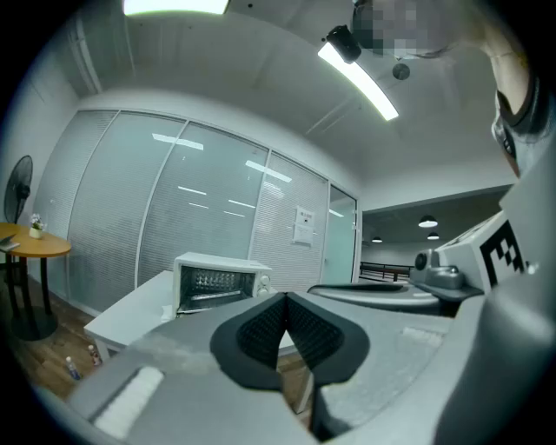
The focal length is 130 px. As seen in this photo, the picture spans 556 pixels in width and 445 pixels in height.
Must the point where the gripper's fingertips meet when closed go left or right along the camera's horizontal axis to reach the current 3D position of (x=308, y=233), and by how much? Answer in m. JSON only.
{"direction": "right", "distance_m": 0.354}

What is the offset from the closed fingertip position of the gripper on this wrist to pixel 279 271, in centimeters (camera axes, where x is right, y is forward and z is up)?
(-3.1, 132.9, -48.3)

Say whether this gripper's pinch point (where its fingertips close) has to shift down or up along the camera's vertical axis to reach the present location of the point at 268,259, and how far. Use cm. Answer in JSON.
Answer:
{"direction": "down", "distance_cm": 32.7}

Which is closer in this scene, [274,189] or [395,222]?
[274,189]

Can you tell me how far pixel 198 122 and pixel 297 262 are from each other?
207.2cm

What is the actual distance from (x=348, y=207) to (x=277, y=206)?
1487mm

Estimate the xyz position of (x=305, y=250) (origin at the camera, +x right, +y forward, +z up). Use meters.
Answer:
(0.308, 1.641, -0.336)

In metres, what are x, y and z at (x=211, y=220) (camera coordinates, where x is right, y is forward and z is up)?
(-0.673, 1.172, 0.041)

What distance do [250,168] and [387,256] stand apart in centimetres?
434.0

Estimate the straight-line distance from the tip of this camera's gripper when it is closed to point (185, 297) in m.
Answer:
0.68

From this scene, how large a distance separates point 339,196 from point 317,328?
2365 mm

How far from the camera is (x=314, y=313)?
7.1 centimetres

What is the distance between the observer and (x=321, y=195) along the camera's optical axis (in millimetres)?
1887

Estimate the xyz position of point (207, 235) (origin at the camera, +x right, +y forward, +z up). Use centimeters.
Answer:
(-70.2, 113.9, -10.8)

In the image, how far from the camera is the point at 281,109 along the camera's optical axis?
1.72 metres

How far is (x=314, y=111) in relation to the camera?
1724 mm

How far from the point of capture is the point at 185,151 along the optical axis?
42.81 inches

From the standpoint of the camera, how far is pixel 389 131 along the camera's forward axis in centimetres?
166.8

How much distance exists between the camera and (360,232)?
2.27 metres

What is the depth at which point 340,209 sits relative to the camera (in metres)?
2.12

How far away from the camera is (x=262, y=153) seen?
1516 mm

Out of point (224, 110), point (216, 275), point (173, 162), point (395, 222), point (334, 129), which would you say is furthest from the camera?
point (395, 222)

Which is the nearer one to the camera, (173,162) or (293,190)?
(173,162)

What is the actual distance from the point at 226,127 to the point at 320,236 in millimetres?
1888

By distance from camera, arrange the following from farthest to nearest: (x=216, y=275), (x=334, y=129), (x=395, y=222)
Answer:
(x=395, y=222), (x=334, y=129), (x=216, y=275)

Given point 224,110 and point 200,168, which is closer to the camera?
point 200,168

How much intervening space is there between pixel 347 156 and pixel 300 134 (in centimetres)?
124.9
